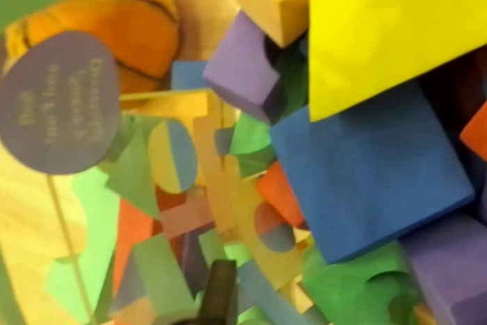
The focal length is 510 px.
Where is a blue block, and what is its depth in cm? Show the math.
Position in the image: (378, 180)
Edge pixels: (297, 196), (444, 131)
Apparent size = sqrt((444 - 297)^2 + (196 - 131)^2) = 161 px
True size ≈ 7.3 cm
Distance = focal length * true size / apparent size = 510 * 7.3 / 161 = 23.1 cm
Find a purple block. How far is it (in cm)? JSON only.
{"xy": [465, 262], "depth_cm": 21.5}
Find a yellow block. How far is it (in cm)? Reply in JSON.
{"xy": [396, 24], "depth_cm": 18.9}
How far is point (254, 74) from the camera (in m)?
0.26
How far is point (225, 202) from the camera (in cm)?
29.6
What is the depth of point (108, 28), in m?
0.36
